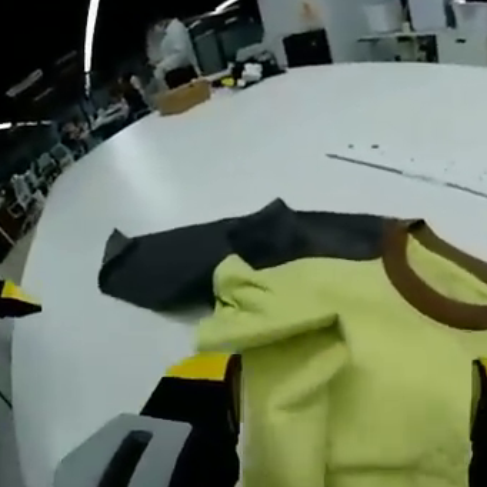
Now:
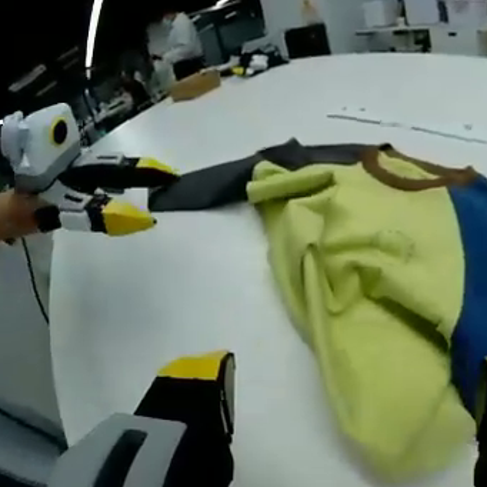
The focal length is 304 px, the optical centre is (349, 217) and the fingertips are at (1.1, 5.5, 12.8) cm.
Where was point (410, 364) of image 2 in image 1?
out of view
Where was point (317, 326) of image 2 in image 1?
out of view
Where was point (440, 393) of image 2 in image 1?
out of view
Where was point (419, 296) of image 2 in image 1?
out of view
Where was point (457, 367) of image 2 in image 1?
out of view
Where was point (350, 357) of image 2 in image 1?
out of view
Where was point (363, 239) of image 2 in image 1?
[396, 463]
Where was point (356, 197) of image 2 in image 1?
[377, 347]
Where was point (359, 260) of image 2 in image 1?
out of view
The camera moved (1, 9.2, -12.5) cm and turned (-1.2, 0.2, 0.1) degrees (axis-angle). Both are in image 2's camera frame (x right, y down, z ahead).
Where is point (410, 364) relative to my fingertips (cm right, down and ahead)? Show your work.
In image 1: out of view, so can't triangulate
Depth ≈ 15.6 cm
Right of the camera ≈ 3.5 cm
Down from the camera ≈ 8.4 cm
From the fingertips = (right, down, depth) - fingertips = (3.5, 8.4, 15.6) - (1.1, 5.5, 12.8) = (2.4, 2.9, 2.8) cm
Between the fingers? no
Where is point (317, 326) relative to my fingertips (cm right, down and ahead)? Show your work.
In image 1: out of view, so can't triangulate
Depth ≈ 17.1 cm
Right of the camera ≈ -1.8 cm
Down from the camera ≈ 6.4 cm
From the fingertips = (right, down, depth) - fingertips = (-1.8, 6.4, 17.1) - (1.1, 5.5, 12.8) = (-2.9, 0.9, 4.3) cm
Between the fingers? no
